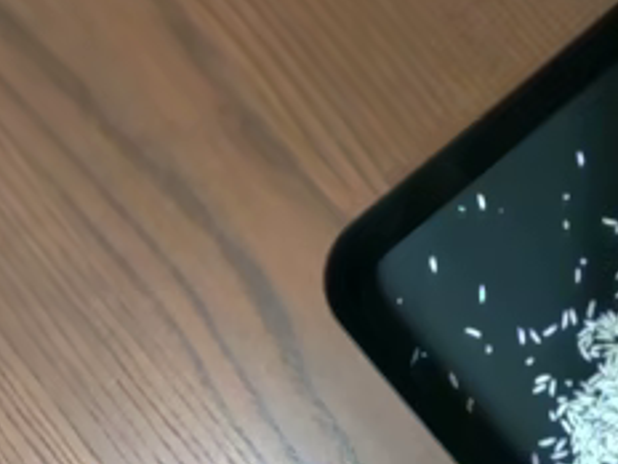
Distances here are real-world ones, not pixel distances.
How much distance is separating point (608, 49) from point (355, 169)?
11.5cm

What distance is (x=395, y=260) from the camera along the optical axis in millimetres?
350

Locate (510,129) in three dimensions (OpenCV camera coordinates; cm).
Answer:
(8.2, -4.2, 34.5)

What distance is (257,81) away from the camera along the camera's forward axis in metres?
0.375

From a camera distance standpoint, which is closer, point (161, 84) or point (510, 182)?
point (510, 182)

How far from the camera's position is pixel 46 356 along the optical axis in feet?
1.212

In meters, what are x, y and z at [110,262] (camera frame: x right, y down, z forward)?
(-0.079, 0.013, 0.372)

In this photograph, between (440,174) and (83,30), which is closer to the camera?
(440,174)

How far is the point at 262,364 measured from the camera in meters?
0.353

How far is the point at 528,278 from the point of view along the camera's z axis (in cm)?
33.8

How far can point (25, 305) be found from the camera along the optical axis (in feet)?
1.230

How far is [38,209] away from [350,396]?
5.99 inches

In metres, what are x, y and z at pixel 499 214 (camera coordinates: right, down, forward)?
(0.078, -0.007, 0.345)

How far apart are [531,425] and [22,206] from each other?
0.749 feet

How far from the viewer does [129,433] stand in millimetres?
358

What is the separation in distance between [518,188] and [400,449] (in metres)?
0.115

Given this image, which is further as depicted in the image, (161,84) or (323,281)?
(161,84)

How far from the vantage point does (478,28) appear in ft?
1.190

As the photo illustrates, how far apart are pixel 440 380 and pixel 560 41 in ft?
0.492

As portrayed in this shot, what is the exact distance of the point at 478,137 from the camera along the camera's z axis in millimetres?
343

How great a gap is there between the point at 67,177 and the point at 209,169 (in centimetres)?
6.0
